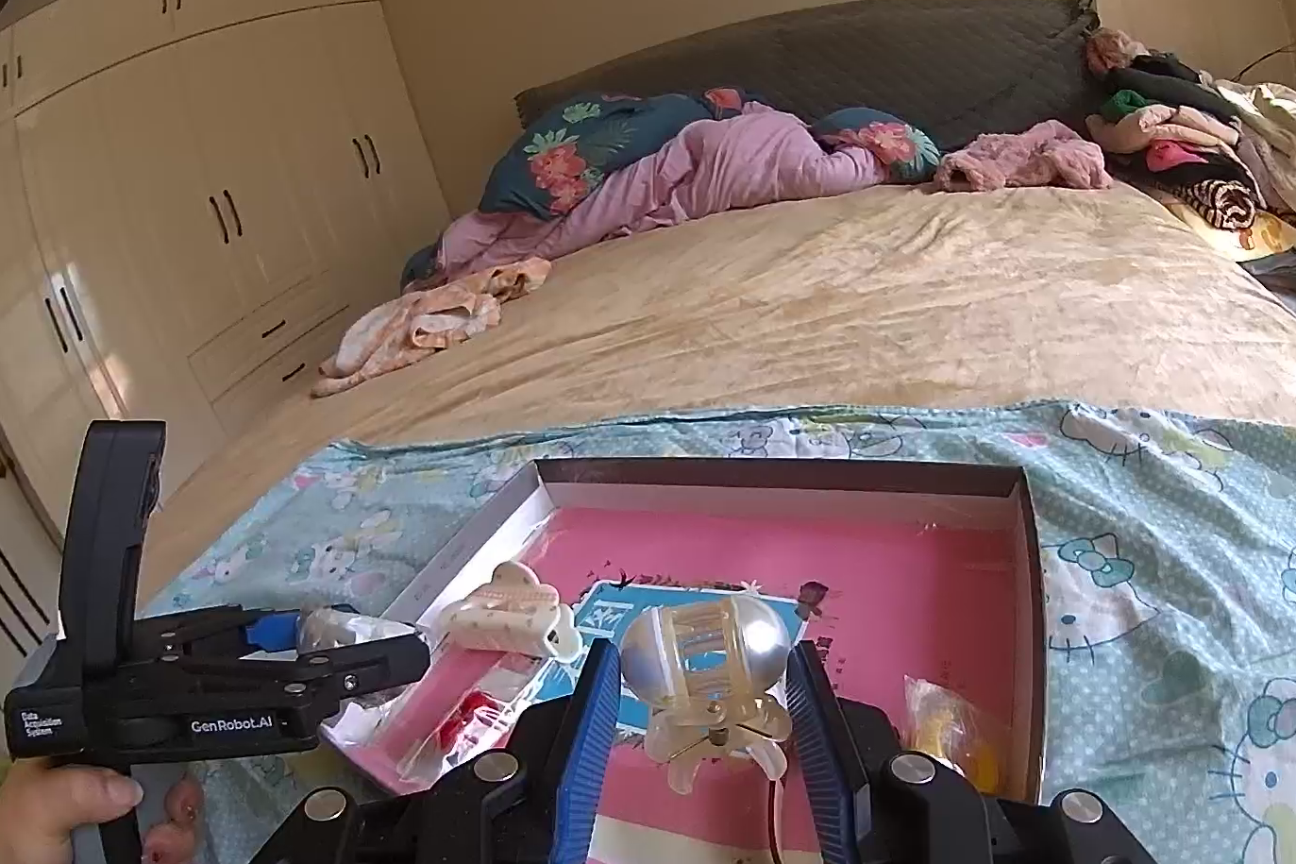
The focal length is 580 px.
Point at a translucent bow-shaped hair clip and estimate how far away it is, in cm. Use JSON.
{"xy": [708, 677], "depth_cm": 10.9}
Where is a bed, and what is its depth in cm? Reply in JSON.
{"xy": [802, 309], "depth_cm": 57.9}
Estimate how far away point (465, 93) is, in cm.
199.9
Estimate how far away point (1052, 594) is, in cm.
22.6
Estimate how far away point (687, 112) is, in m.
1.308
